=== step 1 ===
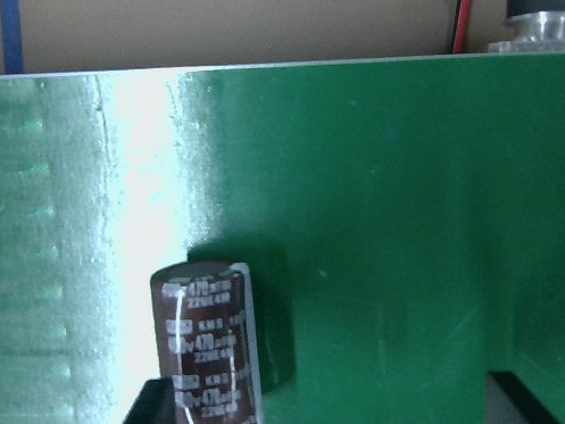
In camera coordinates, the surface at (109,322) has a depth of 19 cm.
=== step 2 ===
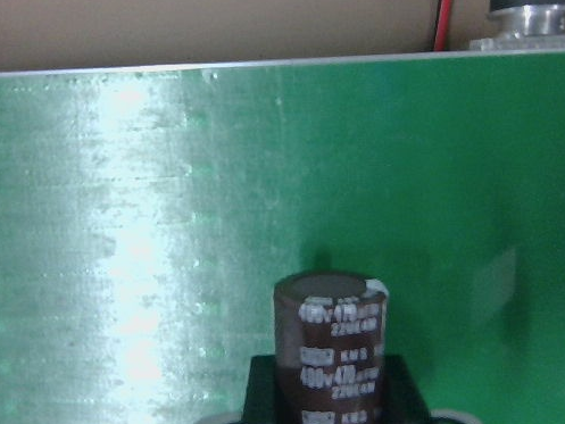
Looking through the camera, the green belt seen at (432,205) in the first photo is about 16 cm away.
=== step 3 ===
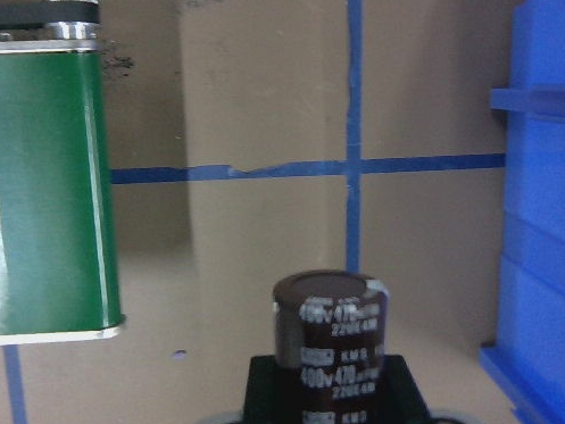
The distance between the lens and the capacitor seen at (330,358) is 13 cm.
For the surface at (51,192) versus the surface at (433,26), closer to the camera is the surface at (51,192).
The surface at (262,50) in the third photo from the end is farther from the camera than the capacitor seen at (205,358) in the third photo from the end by 7 cm.
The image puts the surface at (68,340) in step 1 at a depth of 19 cm.
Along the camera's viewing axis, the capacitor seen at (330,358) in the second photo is 13 cm out.
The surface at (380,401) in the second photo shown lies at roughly 14 cm from the camera.
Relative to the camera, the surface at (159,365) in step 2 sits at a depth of 17 cm.
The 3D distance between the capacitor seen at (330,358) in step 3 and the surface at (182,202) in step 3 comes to 23 cm.
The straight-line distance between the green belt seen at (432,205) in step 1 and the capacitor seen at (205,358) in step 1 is 8 cm.
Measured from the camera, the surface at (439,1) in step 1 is 21 cm away.
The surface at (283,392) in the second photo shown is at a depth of 14 cm.
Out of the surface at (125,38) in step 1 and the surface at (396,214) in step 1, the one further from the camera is the surface at (125,38) in step 1.
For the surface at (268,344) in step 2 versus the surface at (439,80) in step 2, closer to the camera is the surface at (439,80) in step 2.
